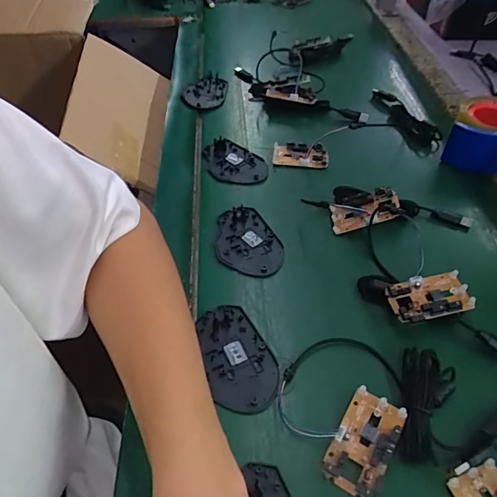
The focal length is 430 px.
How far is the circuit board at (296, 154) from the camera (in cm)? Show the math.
Edges: (272, 154), (329, 157)
Physical size ≈ 8.2 cm
Size in the image = √((329 − 272)² + (157 − 154)²) = 57 px
Distance = focal length × physical size ÷ size in the image = 430 × 8.2 ÷ 57 = 61.9 cm
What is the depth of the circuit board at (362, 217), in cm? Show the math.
Edges: (331, 220), (398, 199)
Physical size ≈ 8.5 cm
Size in the image = √((398 − 331)² + (220 − 199)²) = 70 px
Distance = focal length × physical size ÷ size in the image = 430 × 8.5 ÷ 70 = 52.2 cm
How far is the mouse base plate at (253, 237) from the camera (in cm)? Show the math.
Edges: (250, 207), (250, 277)
Physical size ≈ 8.2 cm
Size in the image = 277 − 207 = 70 px
Distance = focal length × physical size ÷ size in the image = 430 × 8.2 ÷ 70 = 50.4 cm
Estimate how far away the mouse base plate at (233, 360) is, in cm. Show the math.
Edges: (225, 305), (253, 415)
Physical size ≈ 10.7 cm
Size in the image = √((253 − 225)² + (415 − 305)²) = 114 px
Distance = focal length × physical size ÷ size in the image = 430 × 10.7 ÷ 114 = 40.4 cm
